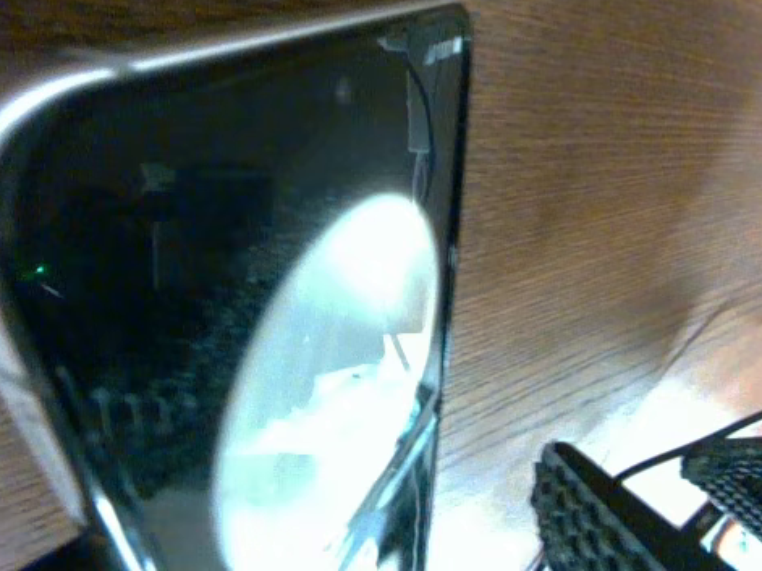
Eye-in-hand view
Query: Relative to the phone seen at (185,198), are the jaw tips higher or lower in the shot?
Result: Lower.
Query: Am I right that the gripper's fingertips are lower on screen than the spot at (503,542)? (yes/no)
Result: No.
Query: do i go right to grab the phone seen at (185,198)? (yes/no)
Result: No.
